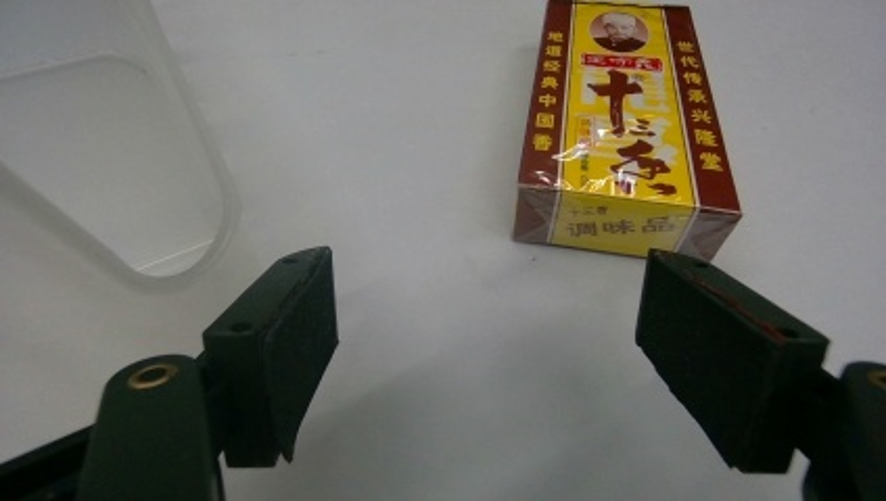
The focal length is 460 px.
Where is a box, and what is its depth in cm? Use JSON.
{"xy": [625, 182], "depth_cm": 12.5}
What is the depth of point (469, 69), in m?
0.21
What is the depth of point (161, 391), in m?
0.06
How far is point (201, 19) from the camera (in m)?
0.24
